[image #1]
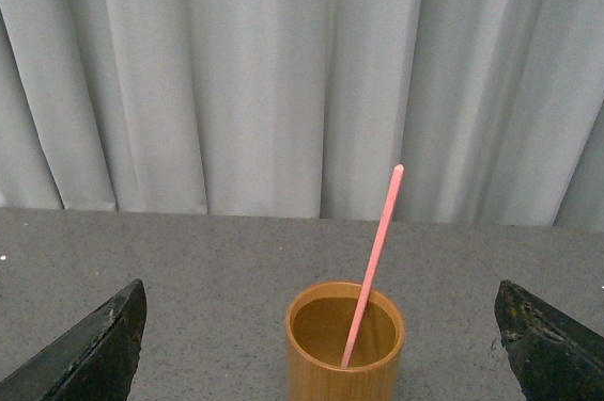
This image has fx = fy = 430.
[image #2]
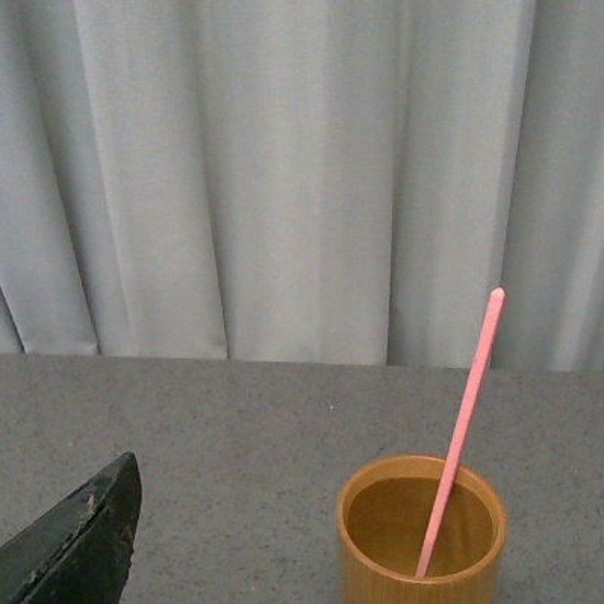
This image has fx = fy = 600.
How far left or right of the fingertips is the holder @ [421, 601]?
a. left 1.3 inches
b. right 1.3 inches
b
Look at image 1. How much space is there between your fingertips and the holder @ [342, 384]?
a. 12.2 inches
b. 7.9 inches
b
